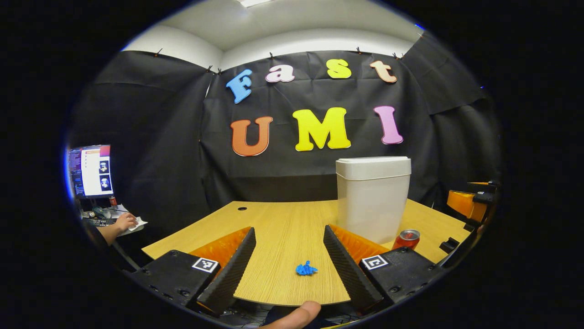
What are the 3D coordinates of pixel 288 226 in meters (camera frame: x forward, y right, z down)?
(0.514, -0.006, 0.254)

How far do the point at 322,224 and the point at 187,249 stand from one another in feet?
1.621

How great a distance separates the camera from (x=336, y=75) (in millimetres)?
801

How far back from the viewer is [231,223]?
0.532 meters

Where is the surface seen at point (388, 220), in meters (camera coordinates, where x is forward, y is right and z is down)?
(0.298, 0.258, 0.157)

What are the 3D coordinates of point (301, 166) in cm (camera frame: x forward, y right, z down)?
(82.1, 6.6, -0.6)

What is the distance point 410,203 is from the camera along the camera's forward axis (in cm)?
54.0

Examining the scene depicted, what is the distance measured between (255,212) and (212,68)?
1385 mm

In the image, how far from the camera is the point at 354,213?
32.0cm

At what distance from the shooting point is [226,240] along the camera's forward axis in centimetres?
10.7

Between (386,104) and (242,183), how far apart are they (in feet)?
3.697

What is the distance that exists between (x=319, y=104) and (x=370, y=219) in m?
0.790

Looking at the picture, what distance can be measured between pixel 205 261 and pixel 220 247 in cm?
3.1

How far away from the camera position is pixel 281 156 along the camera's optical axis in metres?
0.846

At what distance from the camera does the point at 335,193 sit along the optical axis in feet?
2.581

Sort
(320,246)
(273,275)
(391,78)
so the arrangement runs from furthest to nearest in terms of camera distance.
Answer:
(391,78) → (320,246) → (273,275)

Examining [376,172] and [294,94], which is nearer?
[376,172]

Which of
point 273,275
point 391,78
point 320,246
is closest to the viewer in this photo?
point 273,275

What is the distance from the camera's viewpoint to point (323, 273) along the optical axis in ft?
0.817

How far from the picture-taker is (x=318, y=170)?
2.641ft

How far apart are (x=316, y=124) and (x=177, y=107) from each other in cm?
94.4
